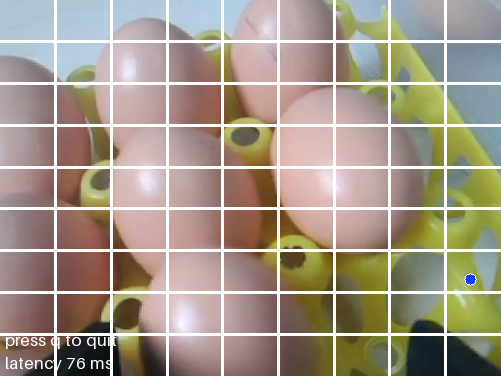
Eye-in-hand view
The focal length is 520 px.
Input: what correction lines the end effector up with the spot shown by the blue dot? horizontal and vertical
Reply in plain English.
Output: Relative to where the gripper currently aims, the spot shown by the blue dot lies 2.4 inches right and 0.1 inches up.
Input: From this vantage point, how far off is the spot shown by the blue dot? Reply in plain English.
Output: The spot shown by the blue dot sits 6.0 inches from the camera.
